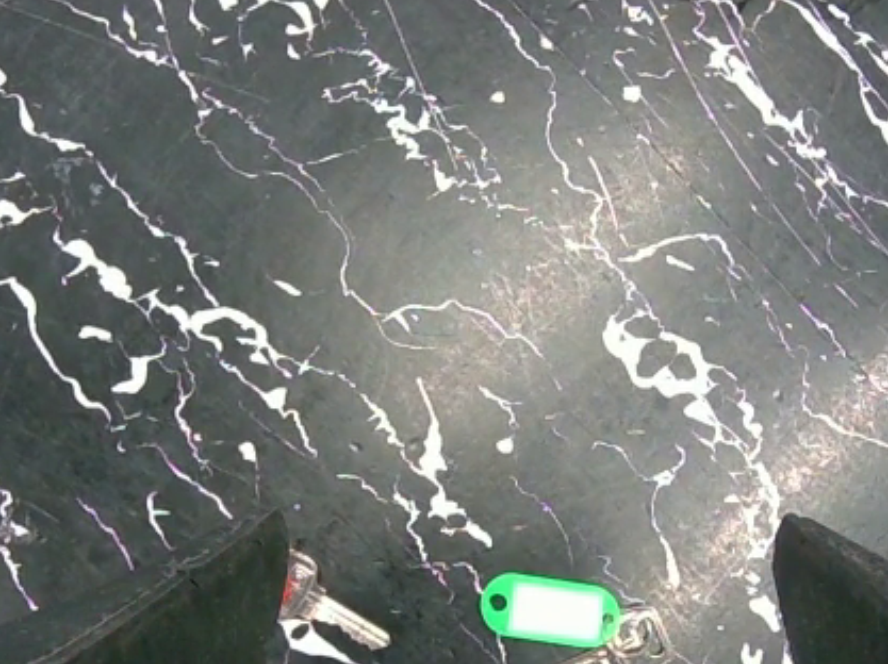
The distance separating the green-tagged key from the fingertips is 6 inches.
